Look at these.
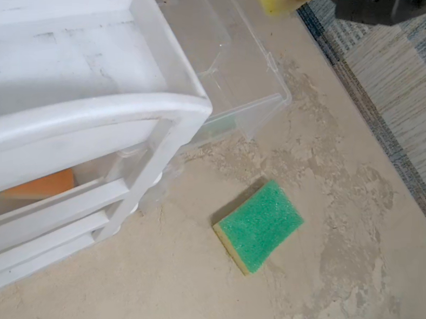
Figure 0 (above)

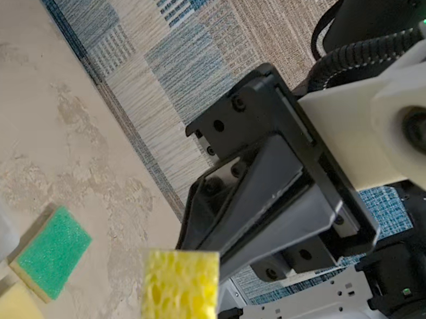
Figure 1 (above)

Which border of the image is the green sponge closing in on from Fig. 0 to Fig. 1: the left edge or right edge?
left edge

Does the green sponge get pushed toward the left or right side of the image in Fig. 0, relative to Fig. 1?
right

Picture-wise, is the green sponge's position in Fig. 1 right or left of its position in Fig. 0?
left

